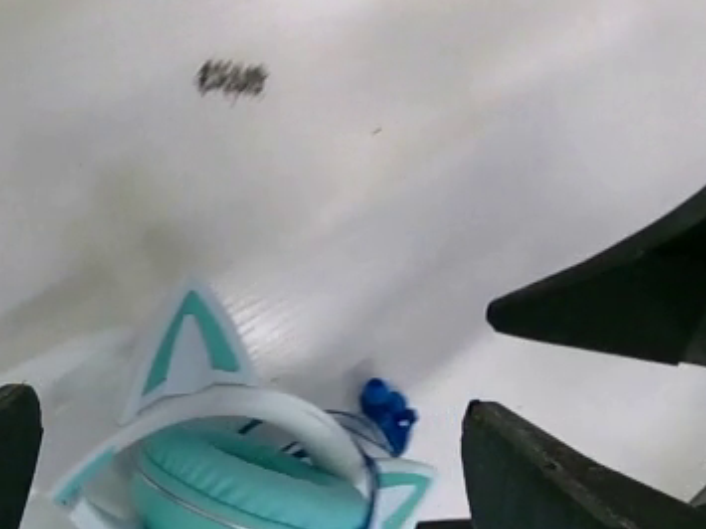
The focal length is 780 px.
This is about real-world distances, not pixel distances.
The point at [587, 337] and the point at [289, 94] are 14 centimeters apart.
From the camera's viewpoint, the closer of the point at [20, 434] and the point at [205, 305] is the point at [20, 434].
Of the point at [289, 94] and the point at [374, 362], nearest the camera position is the point at [289, 94].
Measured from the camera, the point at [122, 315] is 28 centimeters away.
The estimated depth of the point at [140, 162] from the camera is 28 centimeters.
